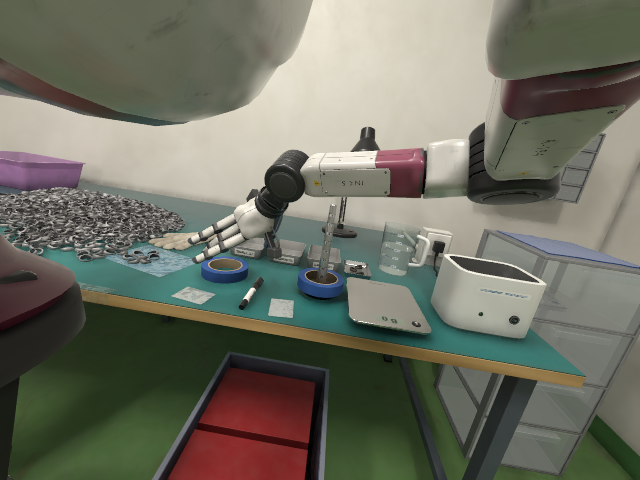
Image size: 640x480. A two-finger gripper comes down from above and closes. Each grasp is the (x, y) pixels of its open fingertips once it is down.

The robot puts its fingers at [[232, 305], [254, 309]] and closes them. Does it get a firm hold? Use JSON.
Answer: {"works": false, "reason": "off_balance"}

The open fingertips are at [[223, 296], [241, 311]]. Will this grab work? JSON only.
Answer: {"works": false, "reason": "slips"}

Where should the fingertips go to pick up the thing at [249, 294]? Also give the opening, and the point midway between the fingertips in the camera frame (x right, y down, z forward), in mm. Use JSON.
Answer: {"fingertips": [[241, 292], [262, 296]], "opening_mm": 46, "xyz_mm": [-151, 121, 606]}

